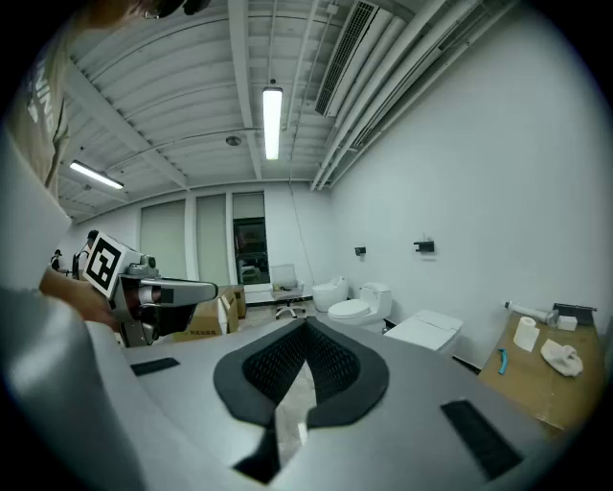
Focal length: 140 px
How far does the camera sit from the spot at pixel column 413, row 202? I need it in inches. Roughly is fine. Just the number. 49
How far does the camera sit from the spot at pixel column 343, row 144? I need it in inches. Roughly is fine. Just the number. 70
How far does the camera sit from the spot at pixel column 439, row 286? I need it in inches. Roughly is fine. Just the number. 40
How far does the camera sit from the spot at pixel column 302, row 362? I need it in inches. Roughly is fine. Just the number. 4
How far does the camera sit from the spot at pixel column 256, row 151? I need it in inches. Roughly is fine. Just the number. 77
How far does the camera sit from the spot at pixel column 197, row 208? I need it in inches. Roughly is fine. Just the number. 111
